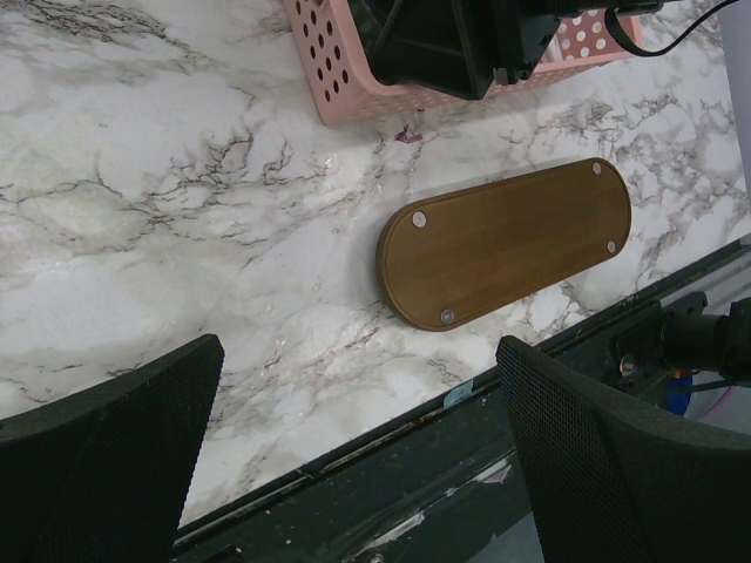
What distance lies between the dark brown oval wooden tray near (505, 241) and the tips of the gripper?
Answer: 264 millimetres
